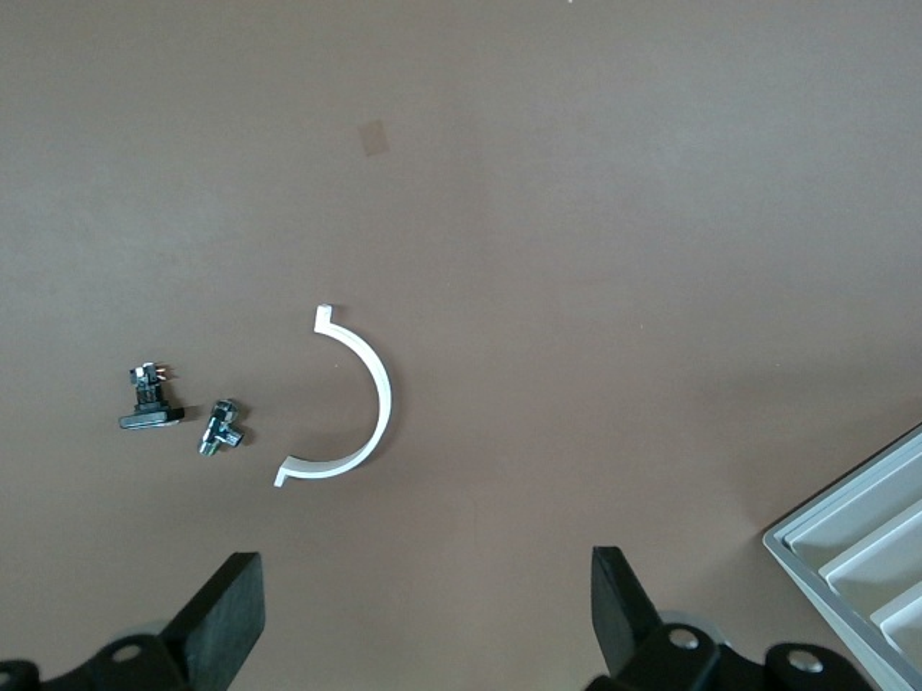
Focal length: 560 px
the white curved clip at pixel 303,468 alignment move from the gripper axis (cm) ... left: 15.9, then down: 9.5
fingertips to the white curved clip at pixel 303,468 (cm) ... 44.8
